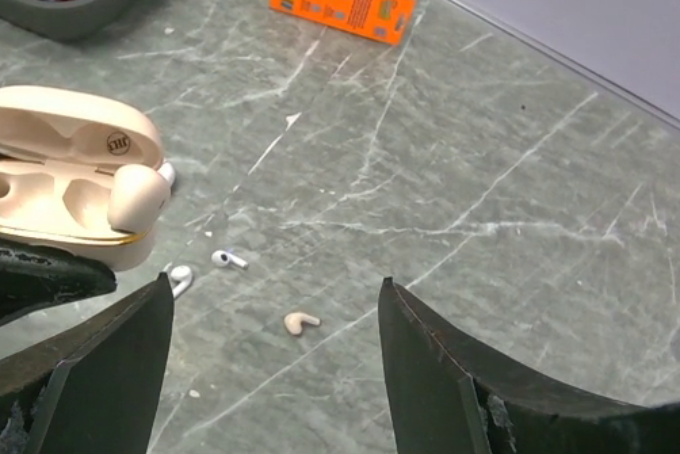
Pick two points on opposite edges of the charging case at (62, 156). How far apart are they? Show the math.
Physical span: about 4.2 cm
Edges: (44, 244), (76, 93)
Span in the image = sqrt((76 - 44)^2 + (244 - 93)^2) = 154 px
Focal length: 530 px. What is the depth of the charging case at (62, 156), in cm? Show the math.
Distance from the camera = focal length * physical span / span in the image = 530 * 4.2 / 154 = 14.5 cm
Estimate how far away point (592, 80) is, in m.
0.67
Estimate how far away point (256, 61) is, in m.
0.59
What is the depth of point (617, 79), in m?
0.67
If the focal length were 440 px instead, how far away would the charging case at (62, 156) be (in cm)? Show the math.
Distance from the camera = focal length * physical span / span in the image = 440 * 4.2 / 154 = 12.0 cm
